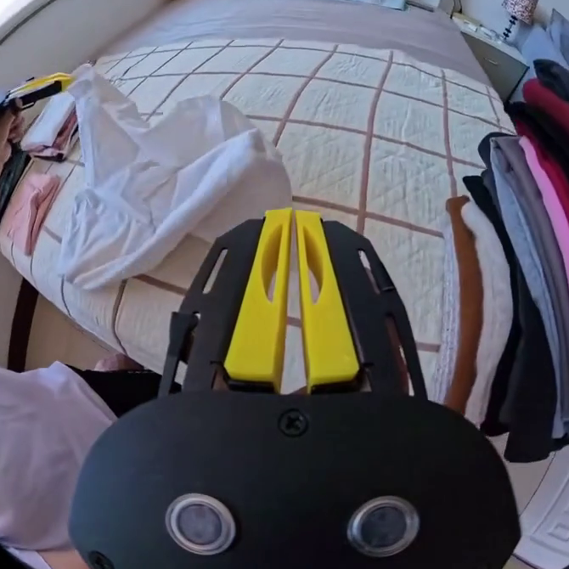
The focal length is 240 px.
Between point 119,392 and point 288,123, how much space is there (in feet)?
2.327

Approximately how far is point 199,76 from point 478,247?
2.589 ft

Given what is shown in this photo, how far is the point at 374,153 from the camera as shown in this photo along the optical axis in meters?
0.392

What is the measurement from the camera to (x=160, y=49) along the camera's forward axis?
57.3cm

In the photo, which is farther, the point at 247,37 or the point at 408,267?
the point at 247,37

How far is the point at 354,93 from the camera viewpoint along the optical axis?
0.434 m

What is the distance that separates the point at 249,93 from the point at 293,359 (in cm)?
58.3

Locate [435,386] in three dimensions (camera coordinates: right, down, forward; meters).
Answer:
(0.210, 0.155, 0.287)

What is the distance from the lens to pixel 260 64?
48.5 centimetres

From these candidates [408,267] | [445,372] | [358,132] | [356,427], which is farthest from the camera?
[358,132]

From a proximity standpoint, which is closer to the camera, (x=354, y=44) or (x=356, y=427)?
(x=356, y=427)

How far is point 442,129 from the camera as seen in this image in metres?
0.395

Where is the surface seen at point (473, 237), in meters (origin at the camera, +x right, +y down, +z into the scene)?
(0.265, -0.056, 0.265)

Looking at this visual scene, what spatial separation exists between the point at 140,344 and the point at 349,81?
2.458 feet

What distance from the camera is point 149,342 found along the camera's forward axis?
0.366 metres

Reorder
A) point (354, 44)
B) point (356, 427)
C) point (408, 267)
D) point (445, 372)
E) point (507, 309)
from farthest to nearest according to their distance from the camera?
1. point (354, 44)
2. point (408, 267)
3. point (445, 372)
4. point (507, 309)
5. point (356, 427)

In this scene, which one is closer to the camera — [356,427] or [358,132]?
[356,427]

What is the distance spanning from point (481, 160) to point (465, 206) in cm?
25.3

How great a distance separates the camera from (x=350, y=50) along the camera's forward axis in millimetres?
484

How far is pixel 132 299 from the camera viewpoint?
36.9 centimetres

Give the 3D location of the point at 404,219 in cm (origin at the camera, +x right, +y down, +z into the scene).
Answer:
(20.5, -10.6, 36.3)

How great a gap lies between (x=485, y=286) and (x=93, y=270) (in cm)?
63.6

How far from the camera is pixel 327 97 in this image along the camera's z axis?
43.6 cm
